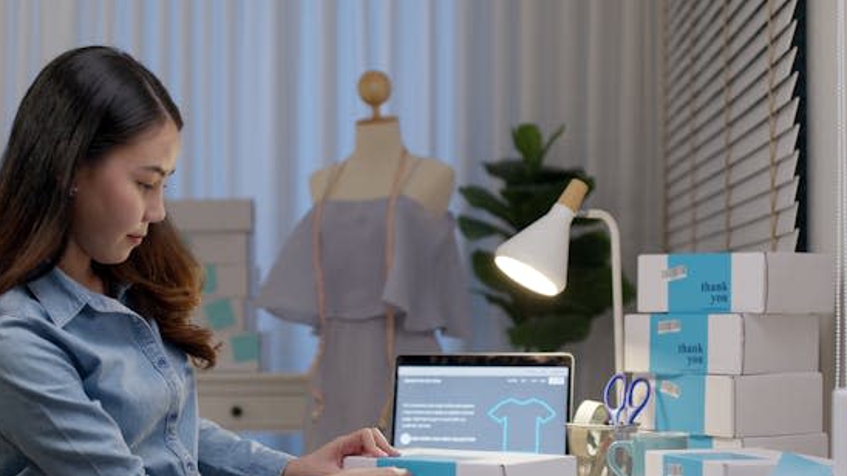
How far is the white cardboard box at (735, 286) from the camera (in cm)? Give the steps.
Endpoints: (636, 282), (835, 282)
Physical span ≈ 31.4 cm
Apparent span = 835 − 636 = 199 px
Focal length ≈ 1340 px
Distance = focal length × physical span ÷ apparent span = 1340 × 31.4 ÷ 199 = 211.4 cm
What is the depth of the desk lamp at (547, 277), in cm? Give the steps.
Endpoints: (499, 245), (624, 370)
Physical span ≈ 28.3 cm
Apparent span = √((624 − 499)² + (370 − 245)²) = 177 px
Distance = focal length × physical span ÷ apparent span = 1340 × 28.3 ÷ 177 = 214.2 cm
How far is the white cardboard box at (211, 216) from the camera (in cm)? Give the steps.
Endpoints: (170, 216), (255, 215)
Physical span ≈ 24.5 cm
Apparent span = √((255 − 170)² + (216 − 215)²) = 85 px
Distance = focal length × physical span ÷ apparent span = 1340 × 24.5 ÷ 85 = 386.2 cm
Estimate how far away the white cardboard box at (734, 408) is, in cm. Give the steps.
Endpoints: (644, 411), (823, 407)
Physical span ≈ 28.1 cm
Apparent span = √((823 − 644)² + (411 − 407)²) = 179 px
Distance = focal length × physical span ÷ apparent span = 1340 × 28.1 ÷ 179 = 210.4 cm
